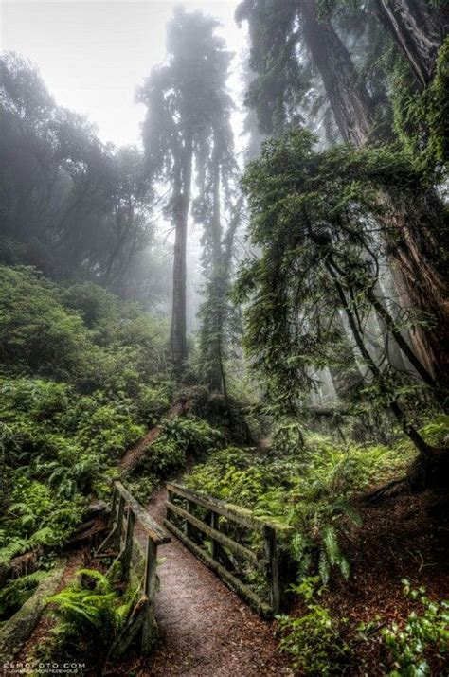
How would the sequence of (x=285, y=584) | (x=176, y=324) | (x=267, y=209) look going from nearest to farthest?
(x=285, y=584) → (x=267, y=209) → (x=176, y=324)

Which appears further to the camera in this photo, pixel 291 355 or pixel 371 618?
pixel 291 355

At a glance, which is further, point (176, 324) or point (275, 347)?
point (176, 324)

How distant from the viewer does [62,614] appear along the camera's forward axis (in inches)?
130

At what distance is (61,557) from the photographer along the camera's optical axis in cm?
567

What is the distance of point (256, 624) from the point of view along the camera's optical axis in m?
3.90

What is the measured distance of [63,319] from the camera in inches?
513

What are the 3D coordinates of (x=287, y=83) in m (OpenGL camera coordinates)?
(2.14, 8.65, -10.95)

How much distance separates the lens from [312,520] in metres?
4.65

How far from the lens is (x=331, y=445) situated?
9672 mm

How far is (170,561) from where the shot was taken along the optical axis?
19.5 feet

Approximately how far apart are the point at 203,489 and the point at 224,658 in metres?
5.06

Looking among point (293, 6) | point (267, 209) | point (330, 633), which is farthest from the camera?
point (293, 6)

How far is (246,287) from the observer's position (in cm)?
541

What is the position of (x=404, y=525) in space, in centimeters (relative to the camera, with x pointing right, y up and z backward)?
(233, -243, -418)

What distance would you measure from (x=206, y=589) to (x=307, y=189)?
6198 mm

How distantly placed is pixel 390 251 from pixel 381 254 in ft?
0.97

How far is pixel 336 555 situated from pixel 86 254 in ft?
82.3

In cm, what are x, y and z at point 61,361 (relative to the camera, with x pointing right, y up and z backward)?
(-625, -87, -1234)

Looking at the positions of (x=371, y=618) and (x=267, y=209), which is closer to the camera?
(x=371, y=618)

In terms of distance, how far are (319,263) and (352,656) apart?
4.46 m

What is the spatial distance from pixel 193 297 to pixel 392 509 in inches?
1529

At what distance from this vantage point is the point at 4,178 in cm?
2044
